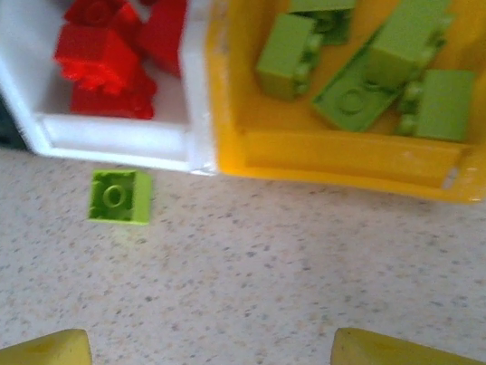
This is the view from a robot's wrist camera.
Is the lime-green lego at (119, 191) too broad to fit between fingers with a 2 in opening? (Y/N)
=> N
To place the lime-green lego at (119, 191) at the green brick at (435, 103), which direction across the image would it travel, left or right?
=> Right
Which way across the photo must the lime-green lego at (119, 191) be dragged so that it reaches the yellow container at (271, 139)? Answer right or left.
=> Right
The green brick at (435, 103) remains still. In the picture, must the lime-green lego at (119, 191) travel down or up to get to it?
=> Up
